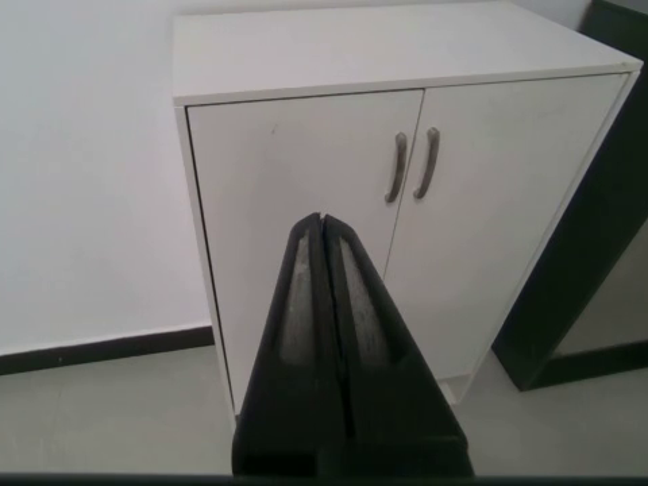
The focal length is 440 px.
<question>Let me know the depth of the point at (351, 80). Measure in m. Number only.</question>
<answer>0.441</answer>
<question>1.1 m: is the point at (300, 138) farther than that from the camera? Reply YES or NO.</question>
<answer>NO</answer>
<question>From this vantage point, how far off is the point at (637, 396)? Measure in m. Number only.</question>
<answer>1.105</answer>
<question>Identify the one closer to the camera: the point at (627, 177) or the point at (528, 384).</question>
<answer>point at (627, 177)</answer>
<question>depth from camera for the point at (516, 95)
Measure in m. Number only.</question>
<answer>0.503</answer>
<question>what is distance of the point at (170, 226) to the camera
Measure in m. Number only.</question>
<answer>0.836</answer>
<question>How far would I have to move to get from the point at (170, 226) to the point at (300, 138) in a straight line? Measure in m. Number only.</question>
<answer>0.471</answer>
